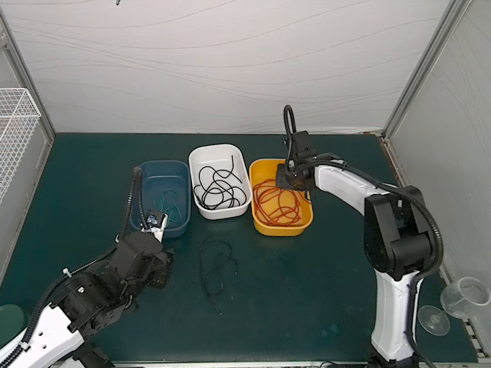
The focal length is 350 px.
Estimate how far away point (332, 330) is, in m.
0.83
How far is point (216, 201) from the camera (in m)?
1.05
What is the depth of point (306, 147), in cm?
83.5
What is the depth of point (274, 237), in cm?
101.4
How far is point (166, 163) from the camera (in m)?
1.07
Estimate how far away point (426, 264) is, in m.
0.58
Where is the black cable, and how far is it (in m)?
(205, 268), 0.939 m
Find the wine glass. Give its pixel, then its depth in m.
(432, 319), 0.835 m
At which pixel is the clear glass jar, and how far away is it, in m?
(452, 299), 0.732 m
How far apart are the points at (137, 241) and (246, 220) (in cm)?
50.2
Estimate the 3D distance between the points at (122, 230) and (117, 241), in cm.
2.1
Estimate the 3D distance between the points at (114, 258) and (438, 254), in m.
0.48
